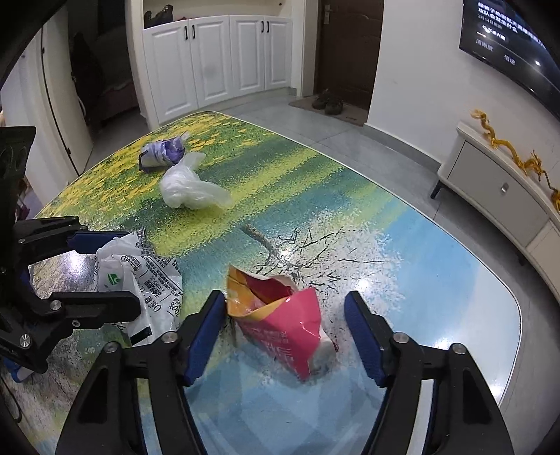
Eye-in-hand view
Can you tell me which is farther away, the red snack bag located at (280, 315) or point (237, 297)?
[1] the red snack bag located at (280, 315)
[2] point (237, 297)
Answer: [2] point (237, 297)
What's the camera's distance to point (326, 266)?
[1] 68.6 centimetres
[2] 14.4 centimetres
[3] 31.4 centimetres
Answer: [2] 14.4 centimetres
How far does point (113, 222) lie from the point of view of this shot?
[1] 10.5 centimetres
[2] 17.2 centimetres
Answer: [2] 17.2 centimetres
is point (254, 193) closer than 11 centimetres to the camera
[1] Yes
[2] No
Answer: [2] No
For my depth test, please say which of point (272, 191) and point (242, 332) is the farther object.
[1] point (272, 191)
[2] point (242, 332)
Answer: [1] point (272, 191)
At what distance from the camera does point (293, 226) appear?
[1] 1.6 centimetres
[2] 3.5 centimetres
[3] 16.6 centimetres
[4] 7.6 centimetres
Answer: [3] 16.6 centimetres
